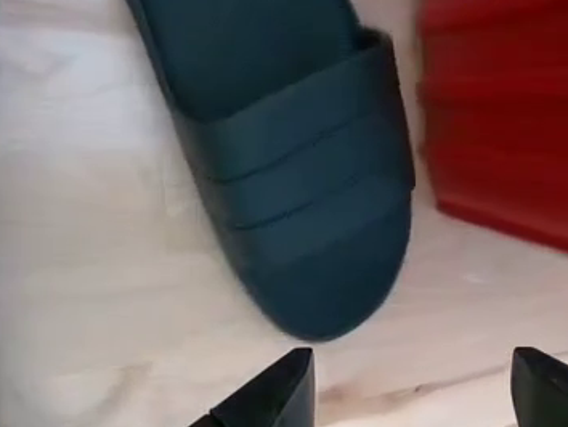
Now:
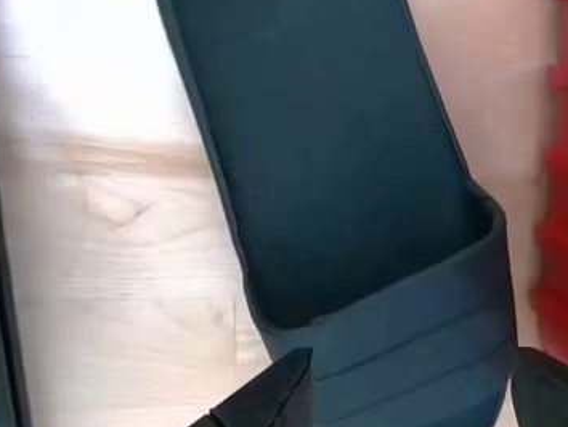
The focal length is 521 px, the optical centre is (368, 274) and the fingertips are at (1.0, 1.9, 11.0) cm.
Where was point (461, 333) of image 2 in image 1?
[358, 138]
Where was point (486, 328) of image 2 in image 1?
[384, 136]
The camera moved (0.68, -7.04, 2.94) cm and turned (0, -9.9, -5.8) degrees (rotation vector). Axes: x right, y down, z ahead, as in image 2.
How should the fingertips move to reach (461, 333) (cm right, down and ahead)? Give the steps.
Match in image 1: (358, 138)
Lens distortion: small
Corrected for the turn = (358, 138) rotated by (0, 9.9, 5.8) degrees = (463, 140)
Parallax in y = 140 − 333 = -193 px
Pixels from centre = 140 − 274 = -134 px
Depth = (focal length × move down − pixels from centre × move ahead) ÷ parallax = (521 × (-7.04) − (-134) × 2.94) ÷ (-193) = (-3667.84 − (-393.96)) ÷ (-193) = -3273.88 ÷ (-193) = 17.0 cm
Right of the camera = (x − centre x) × depth ÷ focal length = (461 − 368) × 17.0 ÷ 521 = 3.0 cm
Down from the camera = (y − centre y) × depth ÷ focal length = (333 − 274) × 17.0 ÷ 521 = 1.9 cm
Offset = (right, down, depth) − fingertips = (3.0, 1.9, 17.0) − (1.0, 1.9, 11.0) = (2.0, 0.0, 6.0) cm
Between the fingers? no
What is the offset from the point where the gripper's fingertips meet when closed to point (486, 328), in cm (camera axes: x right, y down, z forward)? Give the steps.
Match in image 1: (384, 136)
Lens distortion: small
Corrected for the turn = (384, 136) rotated by (0, 9.9, 5.8) degrees = (490, 140)
Parallax in y = 140 − 328 = -188 px
Pixels from centre = 140 − 274 = -134 px
Depth = (focal length × move down − pixels from centre × move ahead) ÷ parallax = (521 × (-7.04) − (-134) × 2.94) ÷ (-188) = (-3667.84 − (-393.96)) ÷ (-188) = -3273.88 ÷ (-188) = 17.4 cm
Right of the camera = (x − centre x) × depth ÷ focal length = (486 − 368) × 17.4 ÷ 521 = 3.9 cm
Down from the camera = (y − centre y) × depth ÷ focal length = (328 − 274) × 17.4 ÷ 521 = 1.8 cm
Offset = (right, down, depth) − fingertips = (3.9, 1.8, 17.4) − (1.0, 1.9, 11.0) = (2.9, -0.1, 6.4) cm
Between the fingers? no
